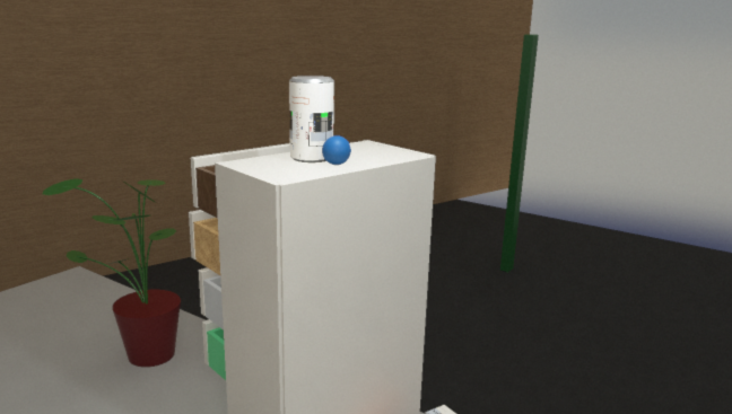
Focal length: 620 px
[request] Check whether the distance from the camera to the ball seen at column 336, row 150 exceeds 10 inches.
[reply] Yes.
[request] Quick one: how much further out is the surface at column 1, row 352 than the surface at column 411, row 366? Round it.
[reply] 10 inches.
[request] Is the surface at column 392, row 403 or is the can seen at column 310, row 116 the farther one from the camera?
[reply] The surface at column 392, row 403.
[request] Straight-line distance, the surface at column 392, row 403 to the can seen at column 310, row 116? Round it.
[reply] 20 inches.
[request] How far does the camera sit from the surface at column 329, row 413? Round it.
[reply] 38 inches.
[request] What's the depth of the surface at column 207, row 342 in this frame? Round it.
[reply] 43 inches.
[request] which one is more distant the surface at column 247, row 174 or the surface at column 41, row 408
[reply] The surface at column 41, row 408.
